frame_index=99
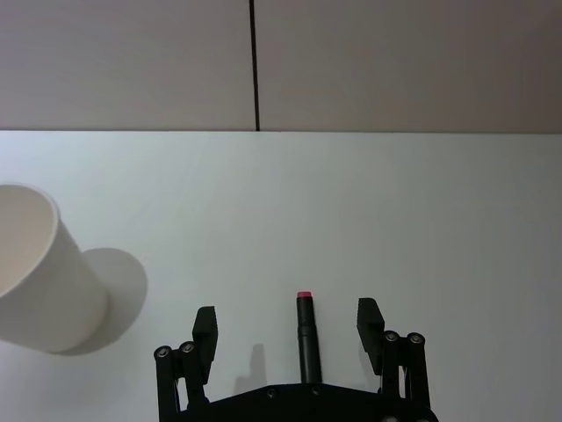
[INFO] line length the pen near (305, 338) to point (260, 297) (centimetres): 5.6
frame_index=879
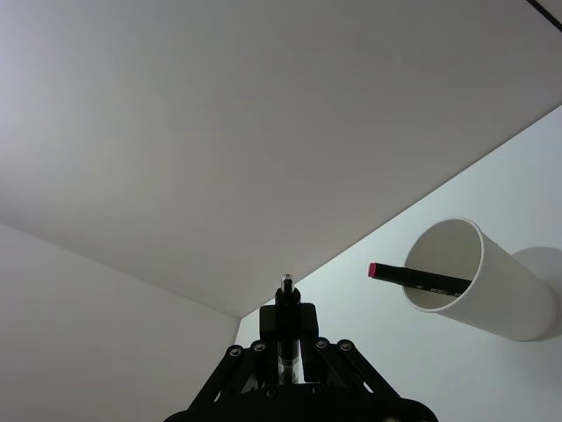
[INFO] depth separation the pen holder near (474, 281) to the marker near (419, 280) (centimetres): 5.8
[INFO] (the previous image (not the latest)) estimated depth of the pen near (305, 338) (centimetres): 27.1
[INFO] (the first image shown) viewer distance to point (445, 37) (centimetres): 31.9
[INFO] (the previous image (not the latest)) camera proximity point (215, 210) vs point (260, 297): point (260, 297)
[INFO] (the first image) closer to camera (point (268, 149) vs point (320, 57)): point (320, 57)
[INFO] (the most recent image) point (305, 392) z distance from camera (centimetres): 10.9
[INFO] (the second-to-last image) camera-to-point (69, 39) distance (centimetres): 33.1
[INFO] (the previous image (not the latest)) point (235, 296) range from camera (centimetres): 30.6
